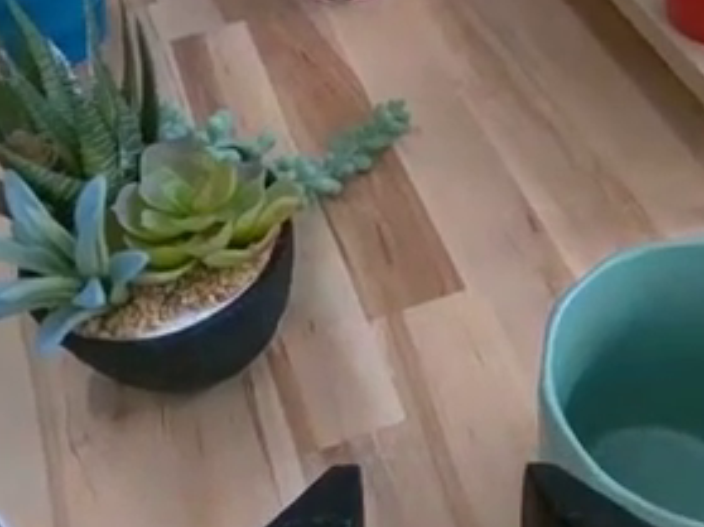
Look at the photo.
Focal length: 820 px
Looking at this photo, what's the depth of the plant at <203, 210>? 27.9 cm from the camera.
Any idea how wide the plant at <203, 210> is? It measures about 6.0 cm.
